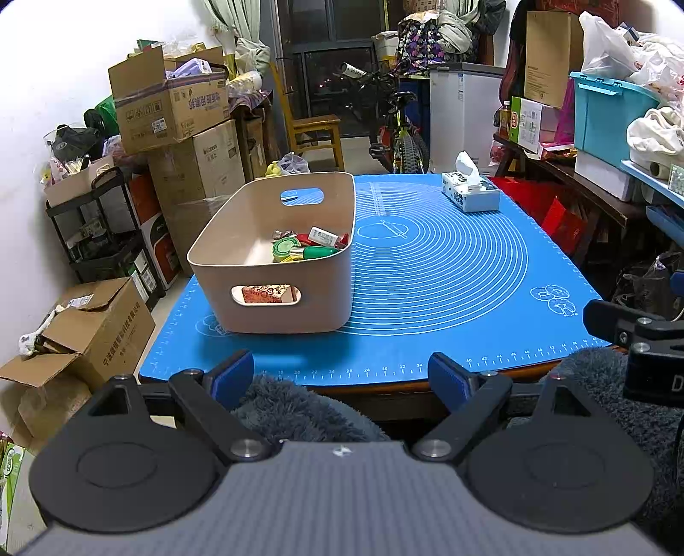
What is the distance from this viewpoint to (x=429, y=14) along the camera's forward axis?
165.9 cm

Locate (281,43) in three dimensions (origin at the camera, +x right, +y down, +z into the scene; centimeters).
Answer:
(-52.0, -195.0, 207.9)

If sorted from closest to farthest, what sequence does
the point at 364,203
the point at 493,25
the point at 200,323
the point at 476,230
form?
the point at 200,323
the point at 476,230
the point at 364,203
the point at 493,25

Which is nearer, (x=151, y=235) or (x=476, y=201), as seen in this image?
(x=476, y=201)

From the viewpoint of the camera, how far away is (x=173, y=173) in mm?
1079

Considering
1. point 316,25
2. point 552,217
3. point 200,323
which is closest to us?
point 200,323

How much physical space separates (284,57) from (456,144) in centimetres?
170.0

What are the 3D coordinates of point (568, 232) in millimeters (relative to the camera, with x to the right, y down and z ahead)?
(803, -167, 930)

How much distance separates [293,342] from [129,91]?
1096 millimetres

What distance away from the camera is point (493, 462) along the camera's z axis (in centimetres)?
5.0

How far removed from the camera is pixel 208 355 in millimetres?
383

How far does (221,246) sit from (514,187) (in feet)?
4.08

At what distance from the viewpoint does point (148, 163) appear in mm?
1052

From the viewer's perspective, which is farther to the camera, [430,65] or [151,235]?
[430,65]

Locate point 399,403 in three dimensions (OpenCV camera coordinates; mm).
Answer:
(63, 141, 340)

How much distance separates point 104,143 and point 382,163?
179.9 centimetres

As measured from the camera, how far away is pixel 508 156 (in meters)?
1.32

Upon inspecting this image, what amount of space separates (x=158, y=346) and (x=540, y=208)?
1.42m

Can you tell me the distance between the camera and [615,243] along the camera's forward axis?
795 millimetres

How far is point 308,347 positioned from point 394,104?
4.165ft

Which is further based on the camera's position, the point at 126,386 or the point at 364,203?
the point at 364,203

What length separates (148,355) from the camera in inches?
15.12

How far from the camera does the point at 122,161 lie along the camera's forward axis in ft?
3.28
